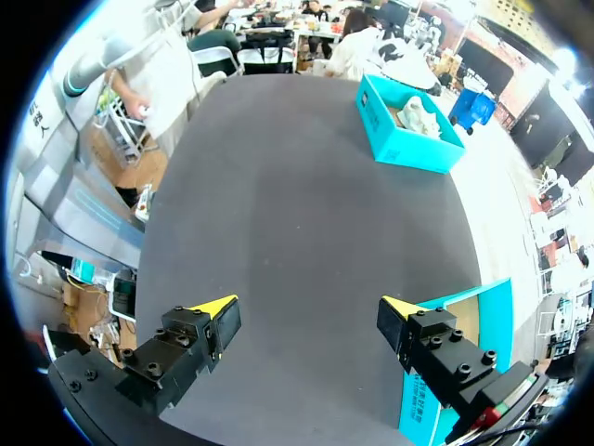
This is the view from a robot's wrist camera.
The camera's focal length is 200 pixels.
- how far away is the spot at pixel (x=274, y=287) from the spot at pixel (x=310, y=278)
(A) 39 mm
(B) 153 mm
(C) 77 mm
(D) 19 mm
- C
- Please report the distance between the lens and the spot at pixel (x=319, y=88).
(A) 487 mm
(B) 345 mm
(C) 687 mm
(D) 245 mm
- C
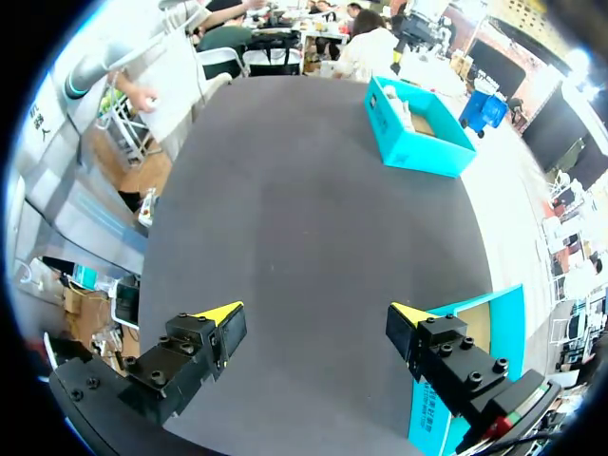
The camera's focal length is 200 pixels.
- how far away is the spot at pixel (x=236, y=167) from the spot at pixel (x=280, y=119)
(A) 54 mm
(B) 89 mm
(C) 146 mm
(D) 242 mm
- D
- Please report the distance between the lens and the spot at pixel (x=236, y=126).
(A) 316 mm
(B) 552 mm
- B
